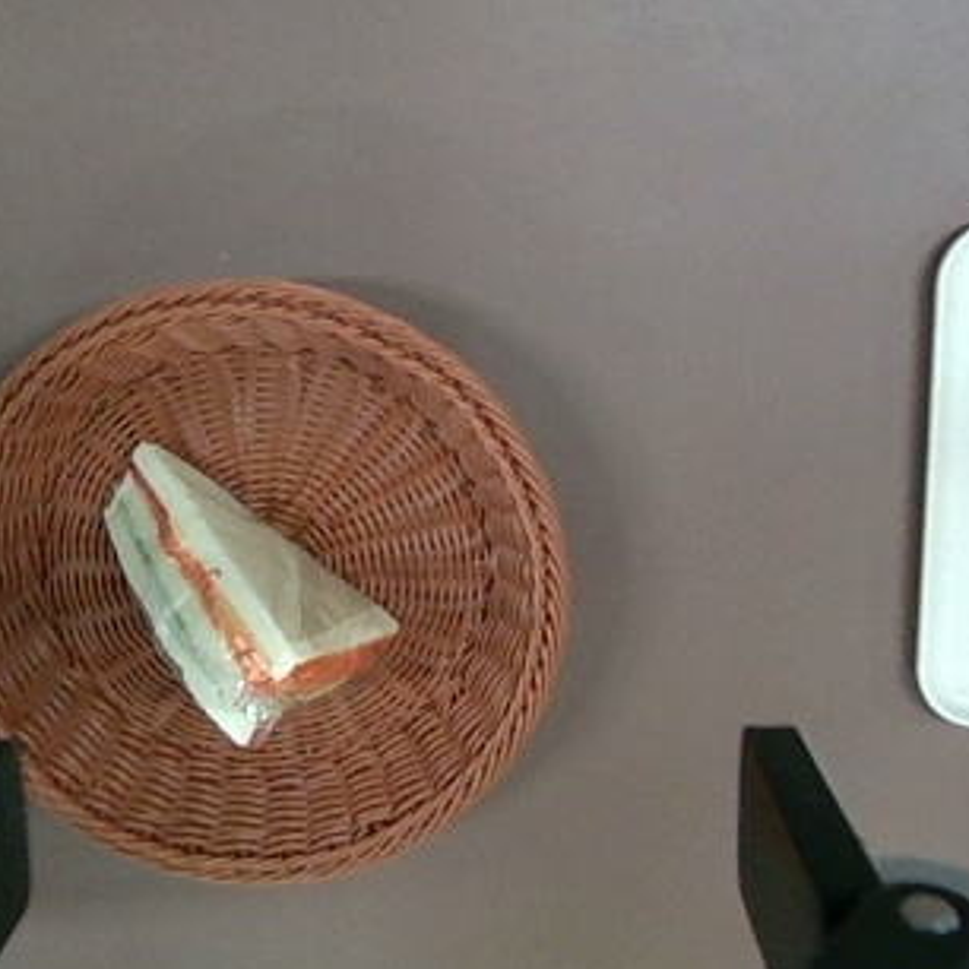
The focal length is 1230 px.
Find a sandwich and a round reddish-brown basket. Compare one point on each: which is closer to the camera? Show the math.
Sandwich: at (248, 596), depth ≈ 51.3 cm
Round reddish-brown basket: at (444, 486), depth ≈ 59.9 cm
Compare the depths: 51.3 < 59.9
Answer: sandwich
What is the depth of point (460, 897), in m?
0.66
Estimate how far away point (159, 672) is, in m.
0.61
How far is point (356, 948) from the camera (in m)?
0.66
